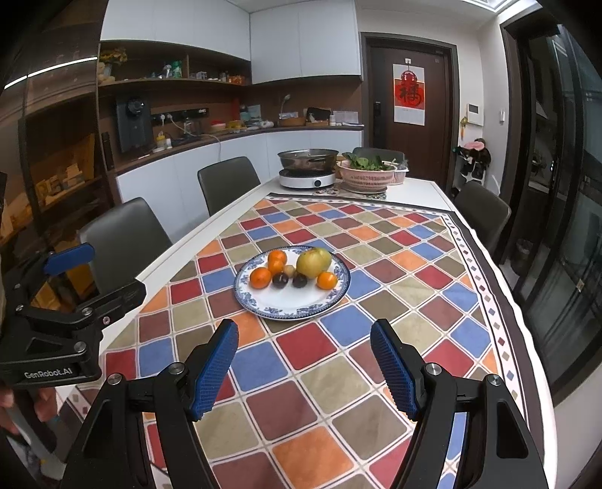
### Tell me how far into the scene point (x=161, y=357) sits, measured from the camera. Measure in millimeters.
293 millimetres

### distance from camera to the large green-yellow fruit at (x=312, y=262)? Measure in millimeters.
397 millimetres

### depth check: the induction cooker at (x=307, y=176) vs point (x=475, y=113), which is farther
Point (x=475, y=113)

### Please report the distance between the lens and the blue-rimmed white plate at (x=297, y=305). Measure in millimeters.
386 millimetres

